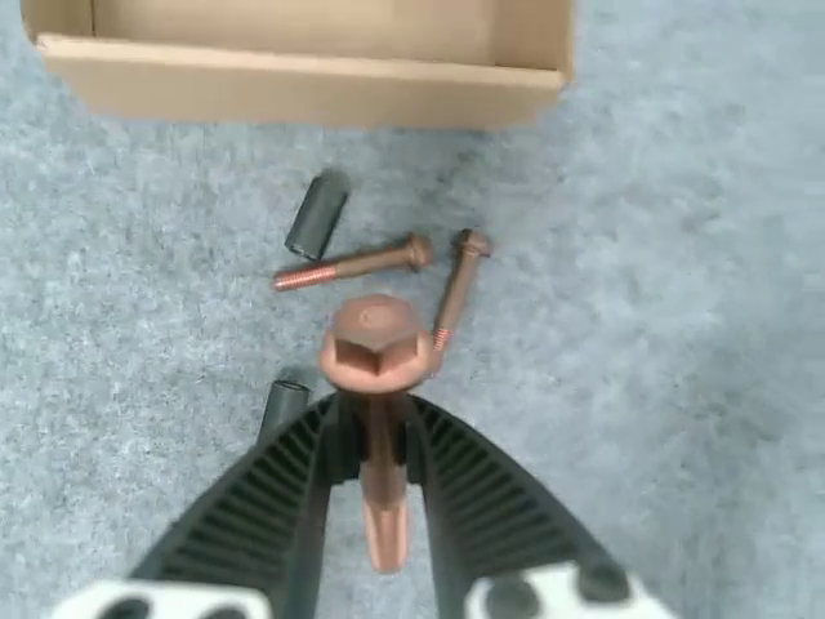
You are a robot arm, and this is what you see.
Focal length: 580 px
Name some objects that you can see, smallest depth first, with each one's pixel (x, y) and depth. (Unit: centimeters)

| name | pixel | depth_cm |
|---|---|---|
| black cylinder | [311, 232] | 25.7 |
| black cylinder | [288, 399] | 25.8 |
| cardboard box | [281, 39] | 26.4 |

